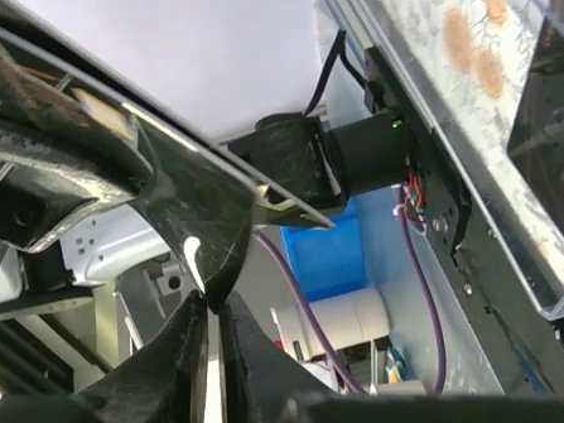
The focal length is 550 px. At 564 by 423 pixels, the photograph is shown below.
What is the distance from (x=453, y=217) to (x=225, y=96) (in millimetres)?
454

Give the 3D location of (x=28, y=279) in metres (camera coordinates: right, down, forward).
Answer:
(-0.246, 0.066, 0.501)

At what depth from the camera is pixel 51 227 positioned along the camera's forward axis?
163 millimetres

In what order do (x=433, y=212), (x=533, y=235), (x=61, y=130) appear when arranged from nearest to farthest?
(x=61, y=130)
(x=533, y=235)
(x=433, y=212)

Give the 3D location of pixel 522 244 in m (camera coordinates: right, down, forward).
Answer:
(0.143, 0.020, 0.347)

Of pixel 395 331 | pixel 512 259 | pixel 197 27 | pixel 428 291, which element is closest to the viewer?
pixel 512 259

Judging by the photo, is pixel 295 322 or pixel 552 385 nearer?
pixel 552 385

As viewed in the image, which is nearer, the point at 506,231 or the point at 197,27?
the point at 506,231

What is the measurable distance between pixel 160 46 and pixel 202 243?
0.62 meters

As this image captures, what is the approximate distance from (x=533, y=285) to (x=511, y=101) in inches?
4.38

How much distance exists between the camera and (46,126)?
4.72 inches

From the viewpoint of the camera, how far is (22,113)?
0.12m

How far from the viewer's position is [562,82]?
0.608ft

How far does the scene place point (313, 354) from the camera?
815 mm

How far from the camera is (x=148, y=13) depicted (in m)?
0.65

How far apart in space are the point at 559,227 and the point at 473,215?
0.648 ft

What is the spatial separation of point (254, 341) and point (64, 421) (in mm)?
69

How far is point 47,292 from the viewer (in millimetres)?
506

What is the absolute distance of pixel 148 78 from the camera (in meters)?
0.72

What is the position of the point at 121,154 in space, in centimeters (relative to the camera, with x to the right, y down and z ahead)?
(-3.6, -1.3, 12.0)

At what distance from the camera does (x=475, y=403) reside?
0.04 metres

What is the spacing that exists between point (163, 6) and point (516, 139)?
531mm
